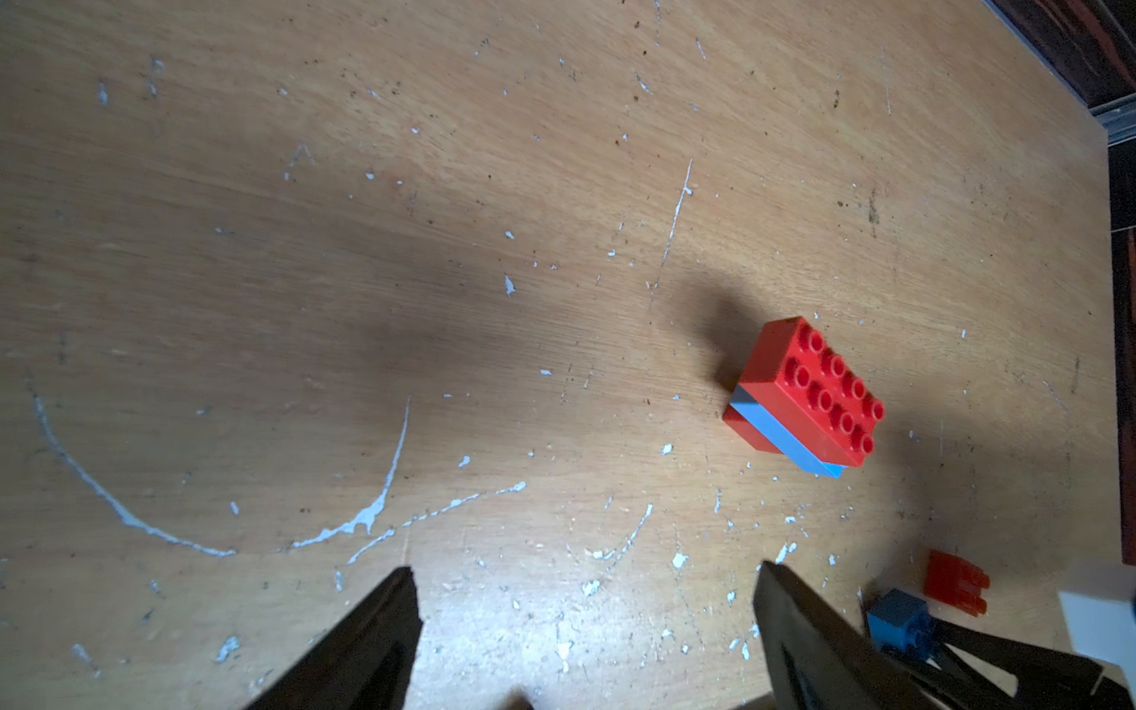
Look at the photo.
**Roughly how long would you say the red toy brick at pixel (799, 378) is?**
2.7 inches.

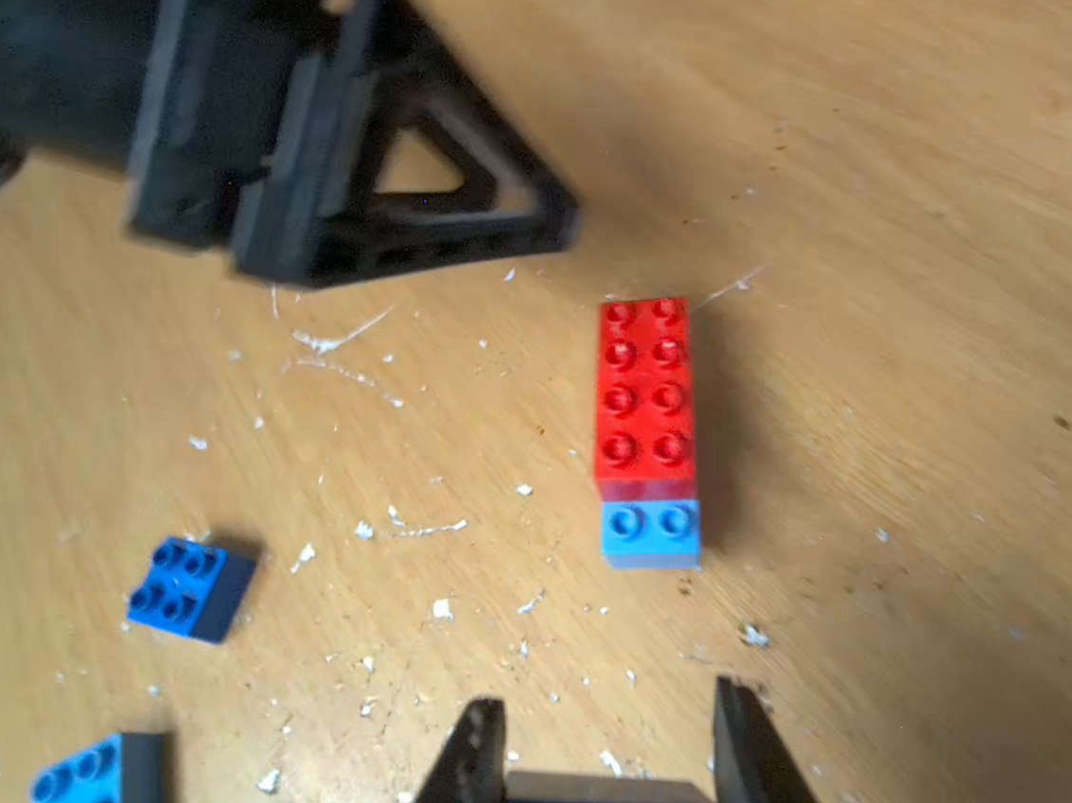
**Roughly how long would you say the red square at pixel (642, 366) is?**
2.5 inches.

